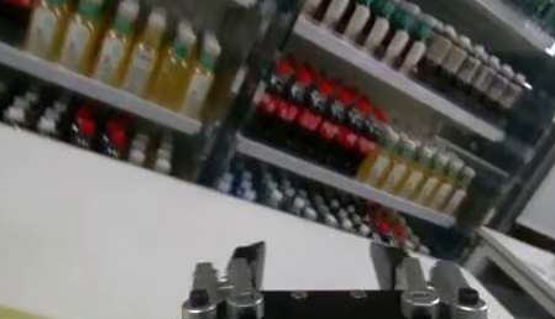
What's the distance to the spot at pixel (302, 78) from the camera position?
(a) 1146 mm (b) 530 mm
a
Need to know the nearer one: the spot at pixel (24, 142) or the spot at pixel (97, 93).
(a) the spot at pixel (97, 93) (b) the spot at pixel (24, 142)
b
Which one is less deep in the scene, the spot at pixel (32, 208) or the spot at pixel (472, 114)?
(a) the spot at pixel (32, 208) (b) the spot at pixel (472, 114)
a
